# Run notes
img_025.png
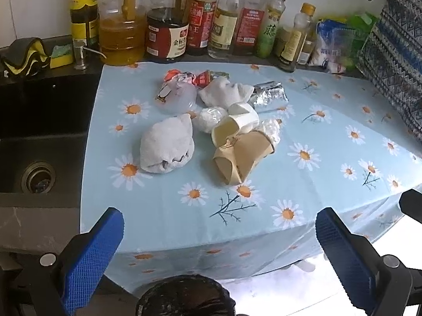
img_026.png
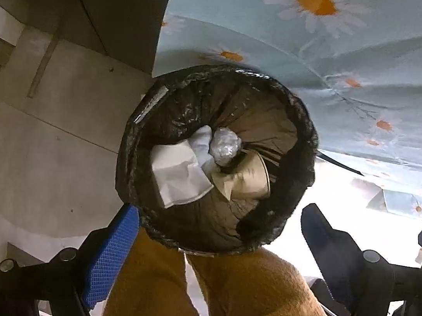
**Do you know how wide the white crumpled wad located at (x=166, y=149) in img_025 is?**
Approx. 78 mm.

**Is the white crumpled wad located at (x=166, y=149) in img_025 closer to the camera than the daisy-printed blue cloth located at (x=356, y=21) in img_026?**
Nope.

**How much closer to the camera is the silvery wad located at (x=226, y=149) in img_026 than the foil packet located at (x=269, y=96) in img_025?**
71 mm.

